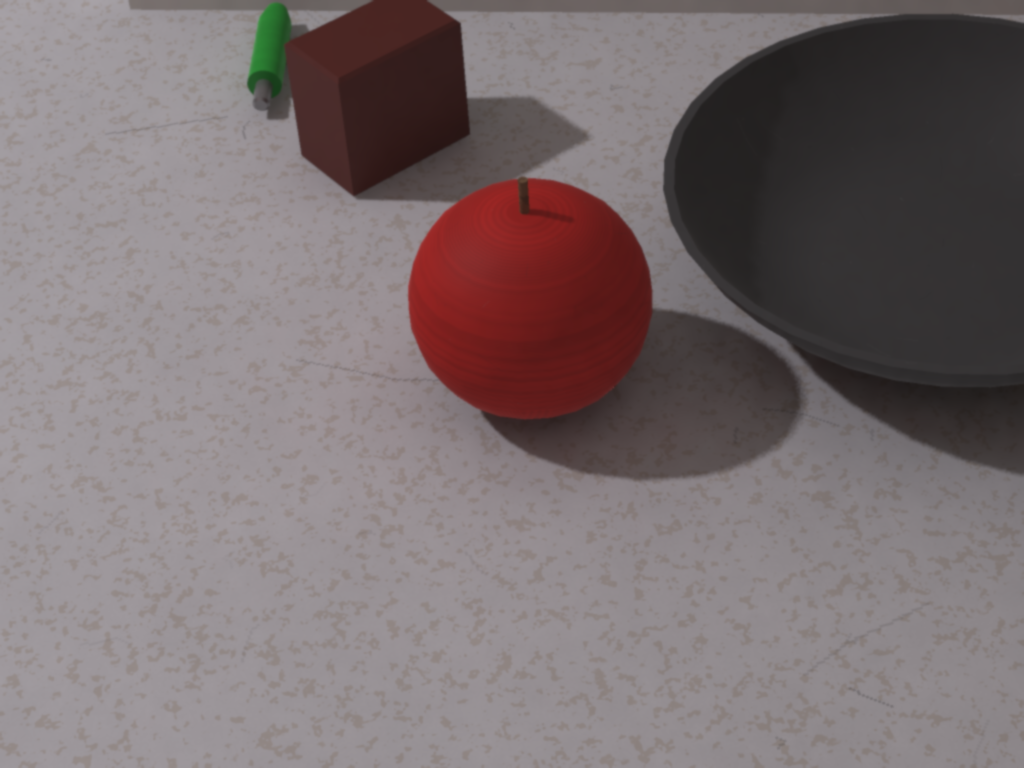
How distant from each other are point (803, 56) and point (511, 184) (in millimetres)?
126

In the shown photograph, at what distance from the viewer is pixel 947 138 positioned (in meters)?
0.605

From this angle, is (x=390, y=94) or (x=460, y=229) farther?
(x=390, y=94)

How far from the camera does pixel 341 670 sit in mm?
484

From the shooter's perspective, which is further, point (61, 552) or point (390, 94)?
point (390, 94)

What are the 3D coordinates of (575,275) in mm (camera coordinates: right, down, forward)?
(16, -27, 502)

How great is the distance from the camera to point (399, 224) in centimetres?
60.2

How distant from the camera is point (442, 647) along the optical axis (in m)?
0.487

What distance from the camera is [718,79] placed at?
0.590 m

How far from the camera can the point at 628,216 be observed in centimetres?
59.9

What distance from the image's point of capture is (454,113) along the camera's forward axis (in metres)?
0.620

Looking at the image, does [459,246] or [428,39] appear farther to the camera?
[428,39]

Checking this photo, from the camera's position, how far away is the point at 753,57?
0.597 m

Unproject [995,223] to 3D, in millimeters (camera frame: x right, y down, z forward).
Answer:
(138, -46, 582)

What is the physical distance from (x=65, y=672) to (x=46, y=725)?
0.051 ft

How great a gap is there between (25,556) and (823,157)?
256mm

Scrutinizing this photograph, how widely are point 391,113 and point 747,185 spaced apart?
4.21 inches
